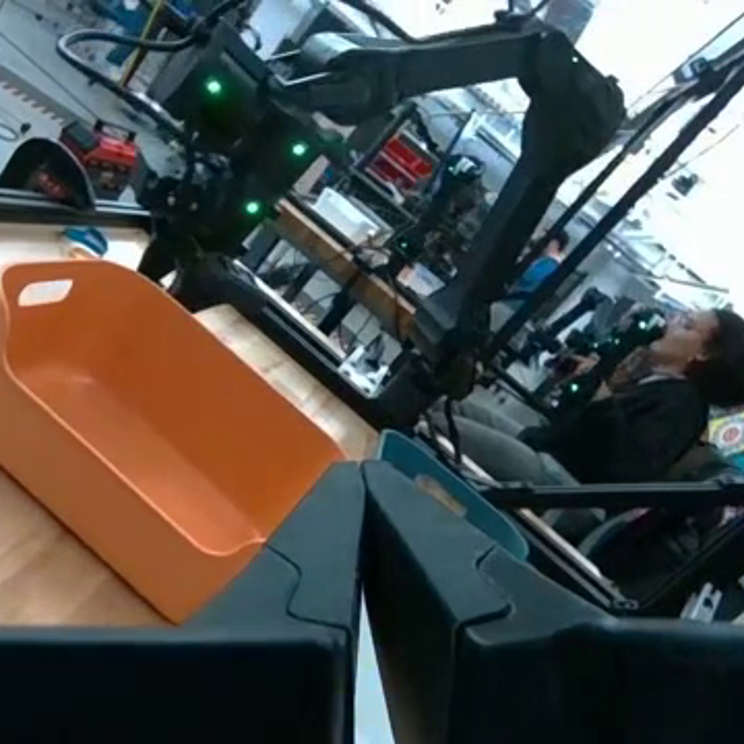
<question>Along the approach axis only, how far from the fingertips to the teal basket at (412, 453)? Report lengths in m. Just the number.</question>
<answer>0.388</answer>
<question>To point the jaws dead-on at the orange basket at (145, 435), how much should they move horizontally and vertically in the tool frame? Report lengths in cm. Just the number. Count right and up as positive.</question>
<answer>[-11.4, -12.7]</answer>
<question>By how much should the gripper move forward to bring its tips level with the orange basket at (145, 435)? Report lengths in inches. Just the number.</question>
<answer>11.7</answer>
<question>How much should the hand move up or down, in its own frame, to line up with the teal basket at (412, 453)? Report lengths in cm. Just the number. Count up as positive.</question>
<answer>-18.5</answer>
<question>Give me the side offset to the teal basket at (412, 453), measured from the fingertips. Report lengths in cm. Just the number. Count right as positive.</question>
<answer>+7.5</answer>
